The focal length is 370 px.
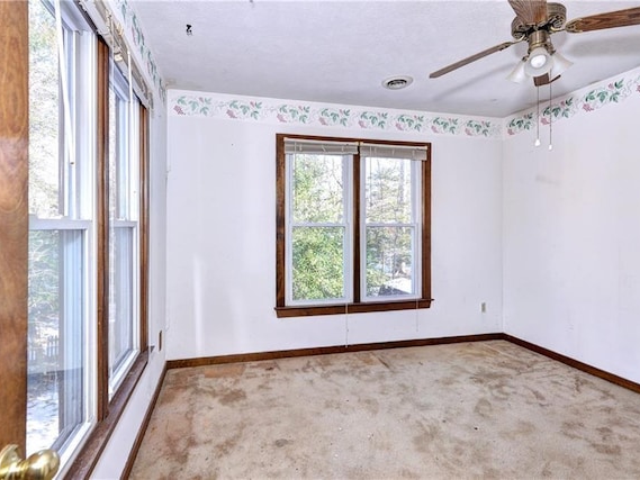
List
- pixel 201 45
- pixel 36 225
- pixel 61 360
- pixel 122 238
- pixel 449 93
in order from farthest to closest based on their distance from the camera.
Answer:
pixel 449 93 > pixel 201 45 > pixel 122 238 > pixel 61 360 > pixel 36 225

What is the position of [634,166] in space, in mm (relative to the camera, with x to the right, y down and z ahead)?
(2307, -536, 2730)

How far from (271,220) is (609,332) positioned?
288 centimetres

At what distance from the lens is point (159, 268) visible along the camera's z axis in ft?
8.93

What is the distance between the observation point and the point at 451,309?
3.84 meters

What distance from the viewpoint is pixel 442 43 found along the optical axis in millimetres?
2311

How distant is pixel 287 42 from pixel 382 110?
1.55 metres

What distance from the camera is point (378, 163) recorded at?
3630 millimetres

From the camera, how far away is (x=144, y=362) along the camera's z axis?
82.3 inches

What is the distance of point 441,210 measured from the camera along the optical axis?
3.79 m

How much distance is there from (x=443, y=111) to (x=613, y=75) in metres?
1.32

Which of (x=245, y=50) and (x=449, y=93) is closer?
(x=245, y=50)

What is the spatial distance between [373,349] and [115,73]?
3.05 m

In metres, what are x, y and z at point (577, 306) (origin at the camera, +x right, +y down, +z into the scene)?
(2.21, 0.57, 3.19)

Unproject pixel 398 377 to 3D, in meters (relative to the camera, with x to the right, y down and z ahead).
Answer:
(0.63, 1.11, 2.97)

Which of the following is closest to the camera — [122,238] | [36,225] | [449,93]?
[36,225]

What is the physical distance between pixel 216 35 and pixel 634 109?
298 centimetres

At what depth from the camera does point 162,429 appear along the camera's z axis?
2.16 metres

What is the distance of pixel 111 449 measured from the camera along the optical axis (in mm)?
1509

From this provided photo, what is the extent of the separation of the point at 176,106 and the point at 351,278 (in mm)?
2196

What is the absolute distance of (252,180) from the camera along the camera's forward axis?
326 cm

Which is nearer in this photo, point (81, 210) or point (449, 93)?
point (81, 210)

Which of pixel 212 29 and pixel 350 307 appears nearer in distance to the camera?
pixel 212 29
